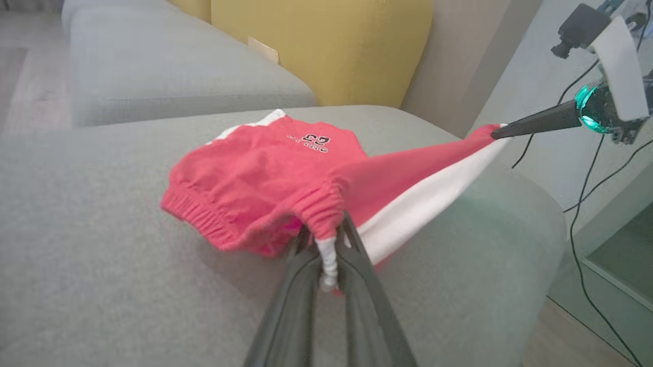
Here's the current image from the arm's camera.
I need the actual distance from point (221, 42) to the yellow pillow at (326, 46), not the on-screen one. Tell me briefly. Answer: ~39.9 centimeters
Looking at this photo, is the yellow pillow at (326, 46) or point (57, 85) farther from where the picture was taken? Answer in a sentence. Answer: Point (57, 85) is the more distant one.
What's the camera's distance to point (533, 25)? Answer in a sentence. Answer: Its depth is about 77.9 centimeters.
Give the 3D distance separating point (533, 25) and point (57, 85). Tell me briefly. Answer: About 197.3 centimeters, straight-line.
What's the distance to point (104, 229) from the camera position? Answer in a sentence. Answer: Point (104, 229) sits about 18.3 centimeters away.
